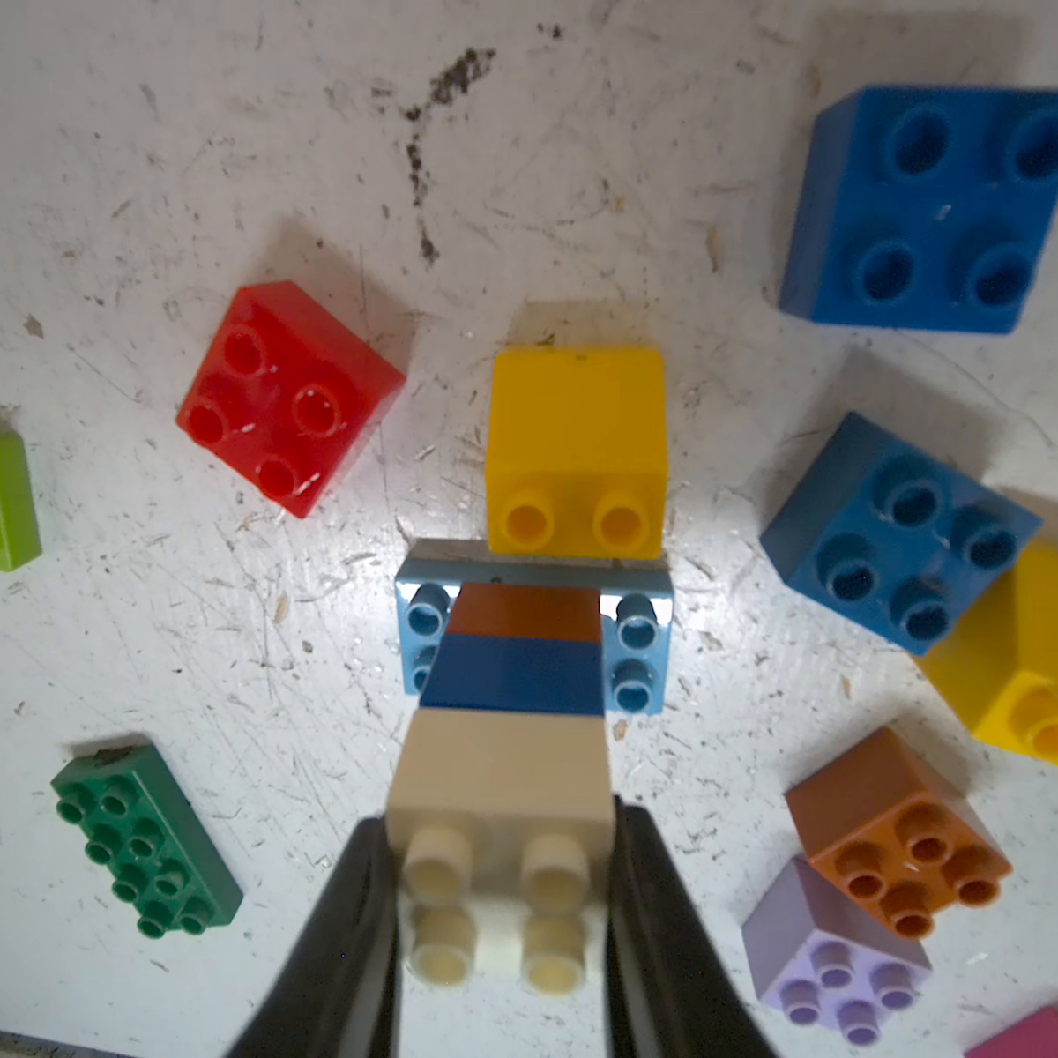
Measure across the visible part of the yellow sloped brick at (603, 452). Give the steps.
Real size ≈ 3.1 cm
Opposite edges: (487, 452), (667, 452)
Size in pixels = 667 - 487 = 180 px
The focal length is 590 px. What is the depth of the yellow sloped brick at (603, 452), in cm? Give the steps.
Distance = focal length × real size / size in pixels = 590 × 3.1 / 180 = 10.2 cm
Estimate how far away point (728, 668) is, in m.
0.15
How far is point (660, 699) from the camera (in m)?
0.14
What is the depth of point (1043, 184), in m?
0.09
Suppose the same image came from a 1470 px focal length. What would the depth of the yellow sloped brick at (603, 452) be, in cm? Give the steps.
Distance = focal length × real size / size in pixels = 1470 × 3.1 / 180 = 25.3 cm
